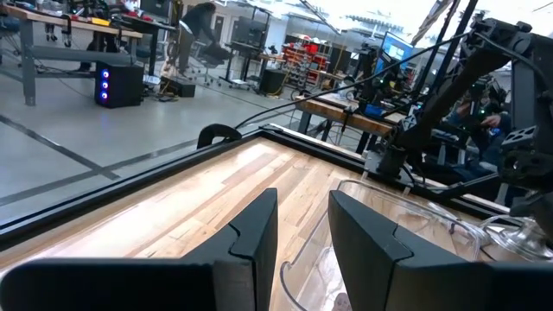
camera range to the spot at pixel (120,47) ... 152.7 inches
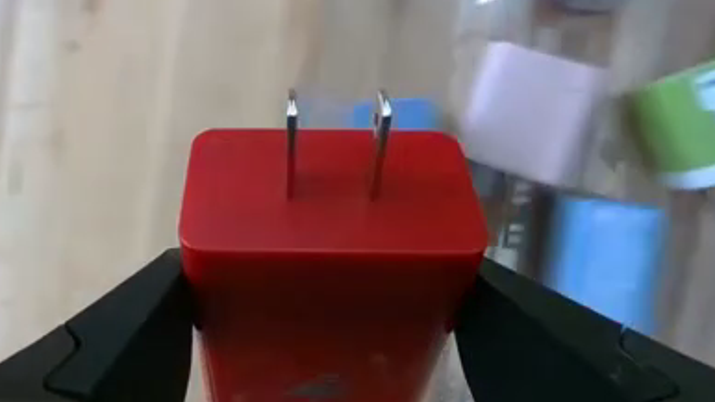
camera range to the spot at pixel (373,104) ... 10.5 inches
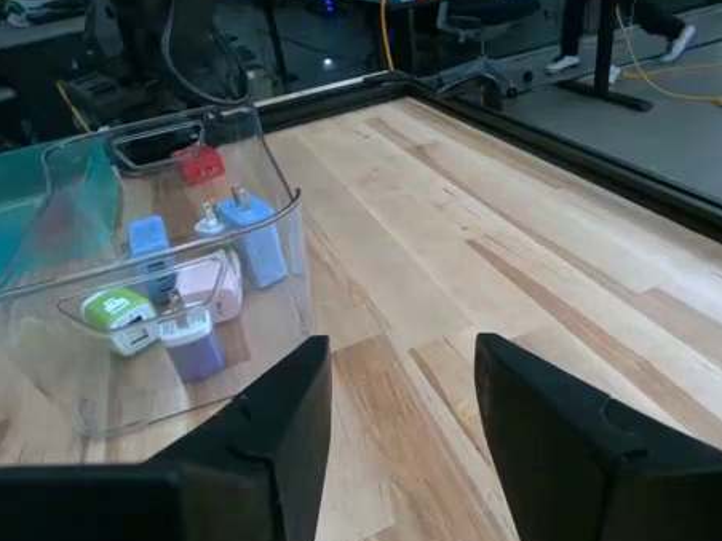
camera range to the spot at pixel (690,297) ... 12.4 inches
